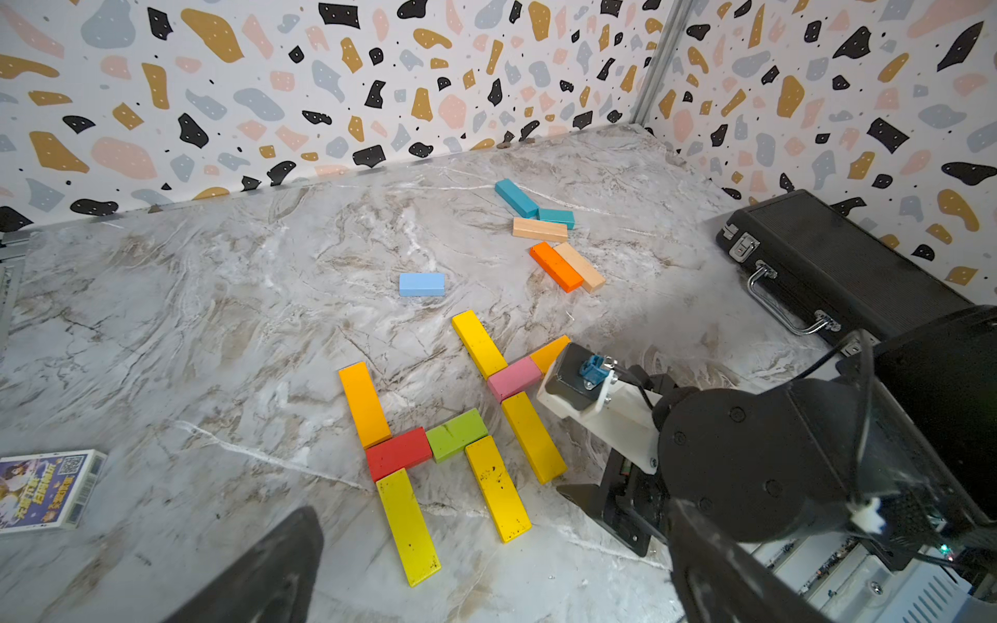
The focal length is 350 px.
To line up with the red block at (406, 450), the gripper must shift left.
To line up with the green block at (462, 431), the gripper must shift left.
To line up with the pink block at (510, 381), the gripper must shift right.
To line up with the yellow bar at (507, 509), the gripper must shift right.
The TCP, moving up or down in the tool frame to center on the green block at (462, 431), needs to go 17 cm down.
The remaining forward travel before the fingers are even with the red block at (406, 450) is 19 cm.
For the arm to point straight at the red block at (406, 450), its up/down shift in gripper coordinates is 17 cm down.
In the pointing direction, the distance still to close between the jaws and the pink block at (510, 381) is 27 cm.
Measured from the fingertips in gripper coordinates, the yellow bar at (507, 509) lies 1 cm right, 21 cm down and 16 cm forward.
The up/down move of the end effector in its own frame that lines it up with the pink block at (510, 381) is 15 cm down.
